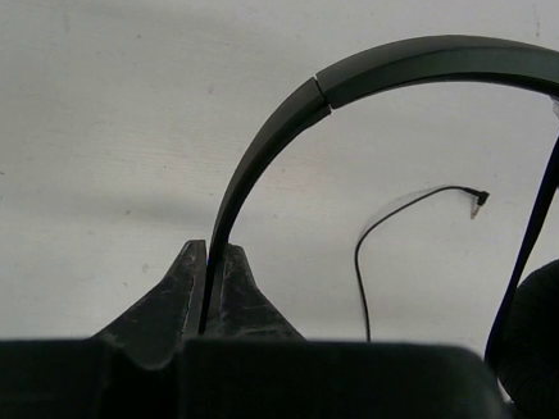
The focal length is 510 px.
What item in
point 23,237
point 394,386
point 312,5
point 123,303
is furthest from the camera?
point 312,5

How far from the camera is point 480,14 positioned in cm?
49.9

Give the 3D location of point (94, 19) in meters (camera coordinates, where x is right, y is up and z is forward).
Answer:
(-0.143, 0.146, 0.372)

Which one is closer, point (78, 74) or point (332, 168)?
point (78, 74)

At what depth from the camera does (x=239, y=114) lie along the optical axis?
41.3 centimetres

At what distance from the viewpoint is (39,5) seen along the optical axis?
1.175 feet

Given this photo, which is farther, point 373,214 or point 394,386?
point 373,214

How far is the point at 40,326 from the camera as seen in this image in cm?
35.9

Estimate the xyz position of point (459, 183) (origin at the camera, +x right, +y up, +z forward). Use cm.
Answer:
(16.9, 2.4, 48.8)

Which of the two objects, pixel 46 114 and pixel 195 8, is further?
pixel 195 8

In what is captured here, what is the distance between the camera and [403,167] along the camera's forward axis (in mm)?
467

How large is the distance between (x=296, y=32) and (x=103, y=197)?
0.214 m

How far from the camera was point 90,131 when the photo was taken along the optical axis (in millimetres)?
371

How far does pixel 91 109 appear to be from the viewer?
1.220 ft

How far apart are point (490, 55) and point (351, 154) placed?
34.5 centimetres

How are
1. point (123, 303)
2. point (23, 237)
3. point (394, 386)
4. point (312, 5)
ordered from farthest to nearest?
1. point (312, 5)
2. point (123, 303)
3. point (23, 237)
4. point (394, 386)

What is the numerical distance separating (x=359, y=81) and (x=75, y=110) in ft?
1.036

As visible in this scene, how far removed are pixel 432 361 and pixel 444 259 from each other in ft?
1.545

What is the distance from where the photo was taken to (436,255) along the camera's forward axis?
479 millimetres

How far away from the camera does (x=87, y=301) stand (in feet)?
1.216

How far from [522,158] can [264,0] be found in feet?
0.973

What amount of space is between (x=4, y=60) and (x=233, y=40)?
0.585 feet

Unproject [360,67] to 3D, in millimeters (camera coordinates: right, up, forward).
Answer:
(17, 30, 107)
